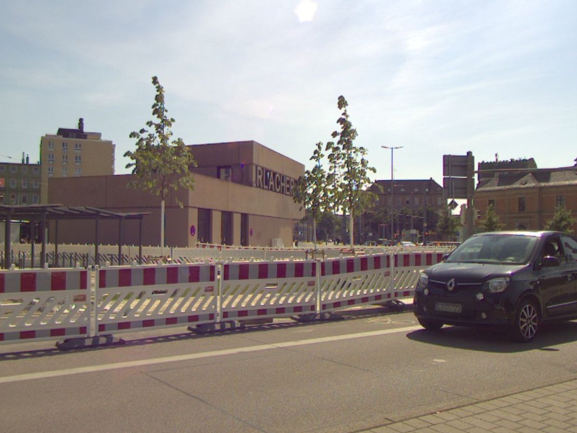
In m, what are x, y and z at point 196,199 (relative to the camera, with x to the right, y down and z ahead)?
(-4.85, -0.84, 27.71)

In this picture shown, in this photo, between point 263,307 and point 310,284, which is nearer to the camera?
point 263,307

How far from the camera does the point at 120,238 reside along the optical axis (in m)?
27.7

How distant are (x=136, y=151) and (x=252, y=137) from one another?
21.2 meters

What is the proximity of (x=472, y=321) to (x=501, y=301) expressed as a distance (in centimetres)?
137

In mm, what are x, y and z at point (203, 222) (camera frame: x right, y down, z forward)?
(-4691, 315, 29313)

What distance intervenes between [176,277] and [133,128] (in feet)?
26.2

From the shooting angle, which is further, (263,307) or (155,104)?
(155,104)

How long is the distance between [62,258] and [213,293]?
47.4 feet

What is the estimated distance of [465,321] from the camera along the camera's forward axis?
9380 millimetres

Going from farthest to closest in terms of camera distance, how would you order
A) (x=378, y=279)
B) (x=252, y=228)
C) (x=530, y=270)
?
(x=252, y=228) > (x=378, y=279) > (x=530, y=270)

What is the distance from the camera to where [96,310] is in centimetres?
999

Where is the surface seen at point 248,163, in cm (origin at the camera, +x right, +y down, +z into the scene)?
(-276, -337, 3551)

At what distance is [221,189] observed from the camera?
30823 millimetres

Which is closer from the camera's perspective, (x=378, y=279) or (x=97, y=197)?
(x=378, y=279)

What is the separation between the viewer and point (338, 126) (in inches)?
711

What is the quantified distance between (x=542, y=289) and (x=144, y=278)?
596cm

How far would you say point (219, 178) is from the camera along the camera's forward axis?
3046 cm

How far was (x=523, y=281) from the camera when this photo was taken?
8.28m

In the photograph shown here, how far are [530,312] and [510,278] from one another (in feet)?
1.73

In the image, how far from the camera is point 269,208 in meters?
39.2

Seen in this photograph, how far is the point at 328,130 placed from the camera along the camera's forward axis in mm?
17979

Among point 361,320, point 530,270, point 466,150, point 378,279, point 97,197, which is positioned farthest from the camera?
point 466,150
